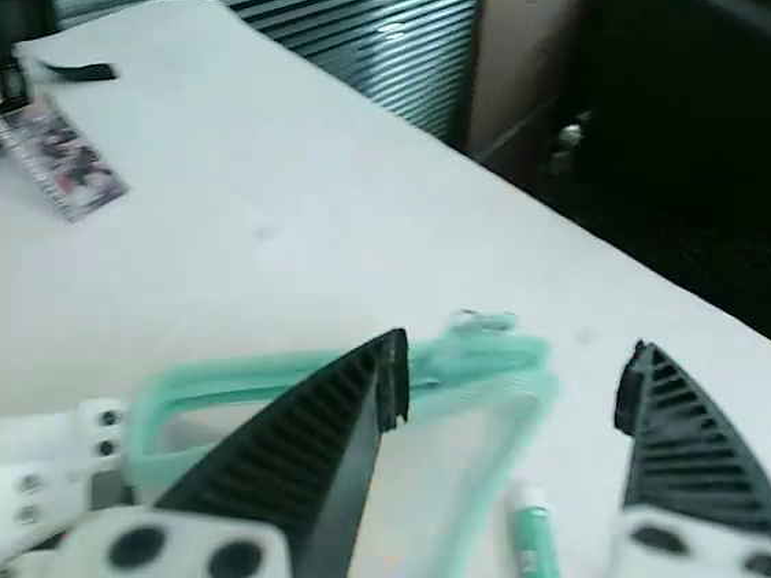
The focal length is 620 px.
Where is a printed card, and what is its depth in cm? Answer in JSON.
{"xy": [65, 160], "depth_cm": 45.6}
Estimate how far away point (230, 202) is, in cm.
47.6
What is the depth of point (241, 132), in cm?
53.5
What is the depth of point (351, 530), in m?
0.099
